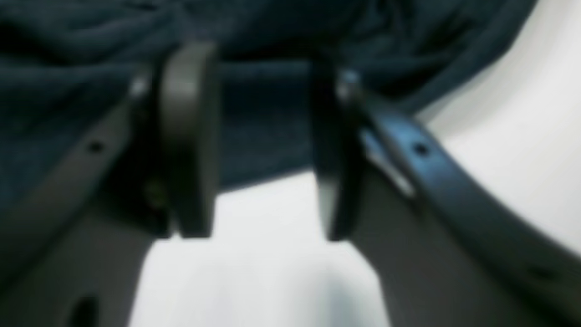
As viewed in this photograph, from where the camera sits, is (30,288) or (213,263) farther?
(213,263)

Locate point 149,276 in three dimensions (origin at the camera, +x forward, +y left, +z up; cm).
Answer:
(14.8, 4.6, -3.6)

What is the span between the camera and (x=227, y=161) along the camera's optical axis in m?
0.17

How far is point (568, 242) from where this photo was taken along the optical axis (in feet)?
0.60

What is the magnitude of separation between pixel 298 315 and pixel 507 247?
103mm

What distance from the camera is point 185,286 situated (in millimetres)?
150

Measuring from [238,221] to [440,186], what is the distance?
0.10 m

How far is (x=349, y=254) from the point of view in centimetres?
16.4

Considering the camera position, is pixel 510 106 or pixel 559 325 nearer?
pixel 559 325

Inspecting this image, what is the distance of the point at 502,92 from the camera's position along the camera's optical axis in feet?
0.66

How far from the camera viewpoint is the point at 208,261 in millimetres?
154

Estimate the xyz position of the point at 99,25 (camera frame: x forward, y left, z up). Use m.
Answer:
(0.170, 0.075, 0.054)

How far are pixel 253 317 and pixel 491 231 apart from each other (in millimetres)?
103

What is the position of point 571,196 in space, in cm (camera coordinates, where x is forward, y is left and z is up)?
(19.0, -11.0, -1.2)

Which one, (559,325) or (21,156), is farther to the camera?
(21,156)

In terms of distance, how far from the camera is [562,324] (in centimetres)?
5.1

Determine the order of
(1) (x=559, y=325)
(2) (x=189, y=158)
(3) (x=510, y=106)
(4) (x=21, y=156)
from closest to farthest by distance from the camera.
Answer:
(1) (x=559, y=325), (2) (x=189, y=158), (4) (x=21, y=156), (3) (x=510, y=106)

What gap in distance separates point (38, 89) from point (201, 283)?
8.7 cm

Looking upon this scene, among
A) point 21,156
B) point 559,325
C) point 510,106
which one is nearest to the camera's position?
point 559,325

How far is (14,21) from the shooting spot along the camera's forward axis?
16.1 cm

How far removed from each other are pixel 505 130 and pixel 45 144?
17.8cm

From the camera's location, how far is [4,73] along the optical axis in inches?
5.86

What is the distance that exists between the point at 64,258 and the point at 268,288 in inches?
3.90
